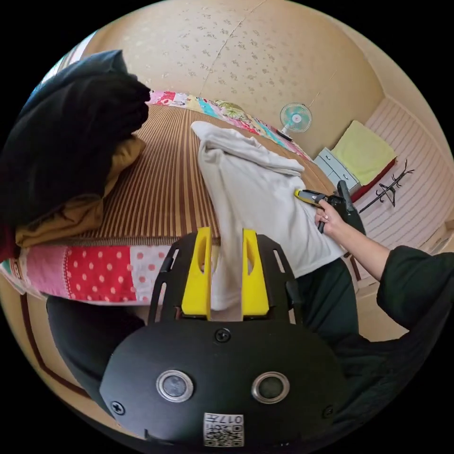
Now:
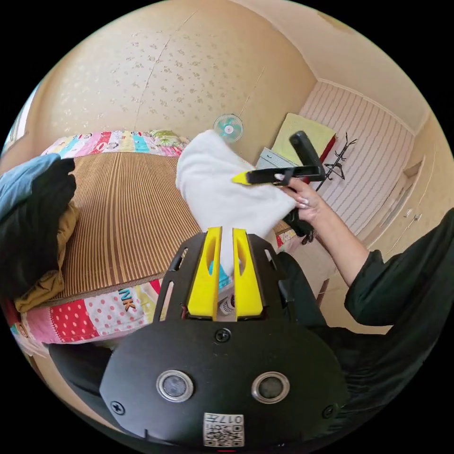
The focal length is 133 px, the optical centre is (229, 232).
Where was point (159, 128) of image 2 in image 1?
[226, 100]
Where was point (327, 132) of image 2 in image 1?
[389, 152]
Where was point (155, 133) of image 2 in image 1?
[221, 103]
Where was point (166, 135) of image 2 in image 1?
[234, 107]
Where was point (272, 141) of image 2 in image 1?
[334, 143]
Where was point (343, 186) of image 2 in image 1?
[391, 212]
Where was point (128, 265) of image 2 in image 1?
[205, 219]
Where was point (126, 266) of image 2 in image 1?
[201, 219]
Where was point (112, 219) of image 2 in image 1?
[185, 164]
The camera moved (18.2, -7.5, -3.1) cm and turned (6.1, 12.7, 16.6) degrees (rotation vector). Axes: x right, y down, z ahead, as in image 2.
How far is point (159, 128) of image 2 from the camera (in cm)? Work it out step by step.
In image 1: (226, 100)
Lens distortion: too large to triangulate
Estimated depth ~ 160.9 cm
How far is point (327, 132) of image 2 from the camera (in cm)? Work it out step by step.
In image 1: (389, 152)
Lens distortion: too large to triangulate
Estimated depth ~ 196.8 cm
